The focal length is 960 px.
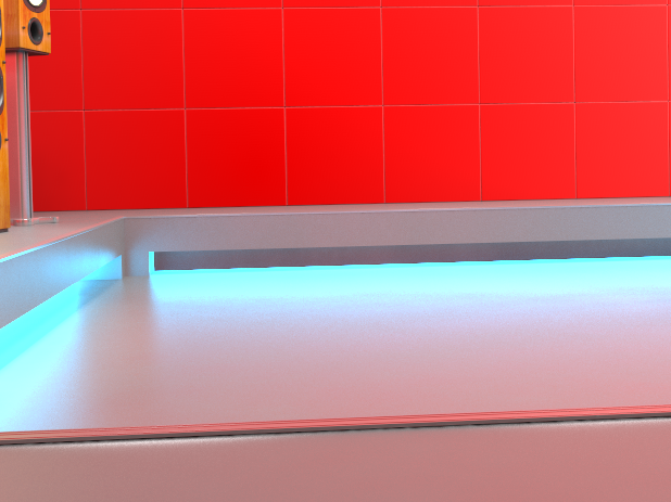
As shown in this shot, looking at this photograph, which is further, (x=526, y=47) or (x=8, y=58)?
(x=526, y=47)

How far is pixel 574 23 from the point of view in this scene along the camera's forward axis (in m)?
4.92

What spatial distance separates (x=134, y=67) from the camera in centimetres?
475

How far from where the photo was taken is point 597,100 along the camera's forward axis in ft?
16.3

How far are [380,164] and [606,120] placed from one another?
120 cm

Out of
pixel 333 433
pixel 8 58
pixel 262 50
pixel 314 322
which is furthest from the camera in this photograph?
pixel 262 50

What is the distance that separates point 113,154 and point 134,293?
4.93ft

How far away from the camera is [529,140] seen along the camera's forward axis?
4.95 m

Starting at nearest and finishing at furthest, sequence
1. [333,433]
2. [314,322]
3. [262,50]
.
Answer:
[333,433], [314,322], [262,50]

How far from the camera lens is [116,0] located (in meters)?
4.72

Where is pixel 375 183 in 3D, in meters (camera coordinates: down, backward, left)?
(-0.34, -4.90, -0.20)

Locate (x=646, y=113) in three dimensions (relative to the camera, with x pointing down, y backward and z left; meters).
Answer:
(-0.72, -4.98, -1.62)

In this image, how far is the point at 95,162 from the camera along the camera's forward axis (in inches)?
188

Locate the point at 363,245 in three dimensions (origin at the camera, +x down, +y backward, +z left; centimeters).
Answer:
(-2, -412, -12)

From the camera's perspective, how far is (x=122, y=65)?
187 inches

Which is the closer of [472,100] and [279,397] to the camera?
[279,397]

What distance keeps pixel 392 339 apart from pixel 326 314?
0.47 meters

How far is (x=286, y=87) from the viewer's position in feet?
15.8

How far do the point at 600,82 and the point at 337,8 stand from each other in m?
1.42

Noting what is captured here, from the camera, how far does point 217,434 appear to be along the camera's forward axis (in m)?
0.66

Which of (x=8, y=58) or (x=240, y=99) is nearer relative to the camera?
(x=8, y=58)

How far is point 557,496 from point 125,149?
14.6ft

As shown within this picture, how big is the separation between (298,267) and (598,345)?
2131 millimetres
